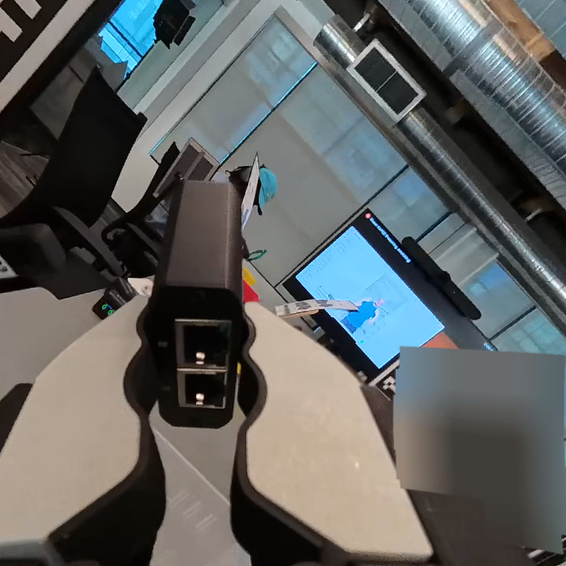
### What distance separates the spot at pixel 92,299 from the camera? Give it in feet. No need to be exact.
3 feet.

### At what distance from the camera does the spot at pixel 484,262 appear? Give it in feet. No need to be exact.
17 feet.

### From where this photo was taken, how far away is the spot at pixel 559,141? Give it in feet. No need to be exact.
11 feet.

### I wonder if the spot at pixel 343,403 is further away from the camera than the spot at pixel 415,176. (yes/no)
No.

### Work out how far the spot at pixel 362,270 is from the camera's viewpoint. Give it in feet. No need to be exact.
13 feet.

